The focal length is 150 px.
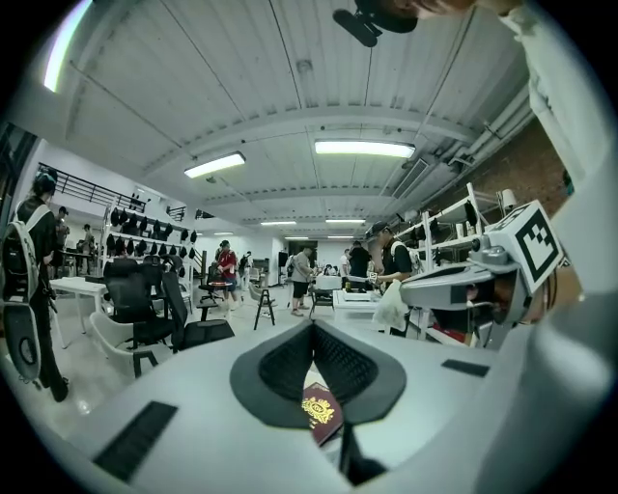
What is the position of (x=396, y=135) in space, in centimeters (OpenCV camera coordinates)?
(119.8, -151.6, 149.6)

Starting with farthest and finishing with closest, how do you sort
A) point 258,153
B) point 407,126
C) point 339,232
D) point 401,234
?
point 339,232 > point 401,234 > point 258,153 > point 407,126

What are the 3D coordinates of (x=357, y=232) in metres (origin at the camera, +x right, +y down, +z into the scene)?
(1.603, -0.488, 4.506)

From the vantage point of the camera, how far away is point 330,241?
4.943 meters

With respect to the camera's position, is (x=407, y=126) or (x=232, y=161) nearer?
(x=407, y=126)

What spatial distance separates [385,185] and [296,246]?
3269 millimetres

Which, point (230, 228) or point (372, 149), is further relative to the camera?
point (230, 228)

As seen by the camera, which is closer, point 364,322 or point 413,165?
point 364,322

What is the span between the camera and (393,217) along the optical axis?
4425mm

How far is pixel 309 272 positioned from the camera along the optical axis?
307.8cm

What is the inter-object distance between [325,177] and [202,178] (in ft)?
8.819

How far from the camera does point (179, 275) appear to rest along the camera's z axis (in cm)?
260.4

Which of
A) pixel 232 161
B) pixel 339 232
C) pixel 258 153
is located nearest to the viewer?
pixel 232 161

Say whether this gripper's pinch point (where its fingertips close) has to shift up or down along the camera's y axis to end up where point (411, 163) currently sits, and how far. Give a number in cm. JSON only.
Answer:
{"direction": "up", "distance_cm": 118.0}

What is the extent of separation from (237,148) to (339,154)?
1619mm

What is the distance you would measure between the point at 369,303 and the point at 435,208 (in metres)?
2.594

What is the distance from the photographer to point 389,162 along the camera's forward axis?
208.8cm

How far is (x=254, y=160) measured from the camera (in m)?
2.221

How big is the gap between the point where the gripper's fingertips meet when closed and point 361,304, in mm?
1385

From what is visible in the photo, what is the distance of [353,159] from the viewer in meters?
2.147

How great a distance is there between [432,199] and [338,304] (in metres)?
2.814

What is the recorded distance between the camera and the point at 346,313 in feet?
5.123

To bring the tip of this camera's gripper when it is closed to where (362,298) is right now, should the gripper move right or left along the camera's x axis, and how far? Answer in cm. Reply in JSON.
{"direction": "right", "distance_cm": 55.0}

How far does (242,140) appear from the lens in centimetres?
174.1

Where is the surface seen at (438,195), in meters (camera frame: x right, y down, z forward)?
(2.461, -0.977, 2.095)

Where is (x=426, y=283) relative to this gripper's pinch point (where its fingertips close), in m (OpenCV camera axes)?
(0.120, -0.014, 0.019)

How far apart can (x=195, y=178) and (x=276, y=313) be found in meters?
3.510
